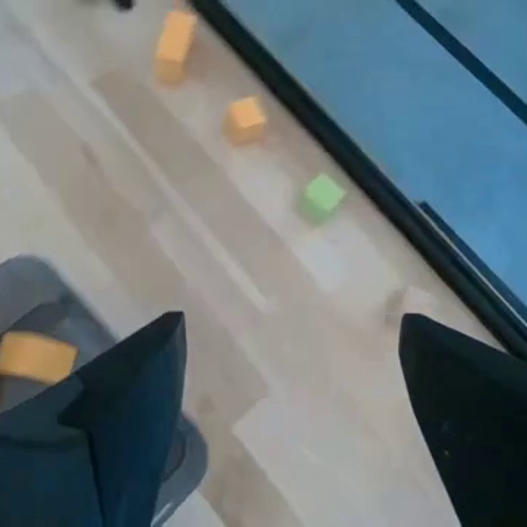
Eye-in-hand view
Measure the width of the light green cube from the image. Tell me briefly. Around 4.0 cm across.
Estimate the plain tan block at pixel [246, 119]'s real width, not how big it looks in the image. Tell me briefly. Probably around 4.0 cm.
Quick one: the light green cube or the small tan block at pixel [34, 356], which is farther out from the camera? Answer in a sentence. I'd go with the light green cube.
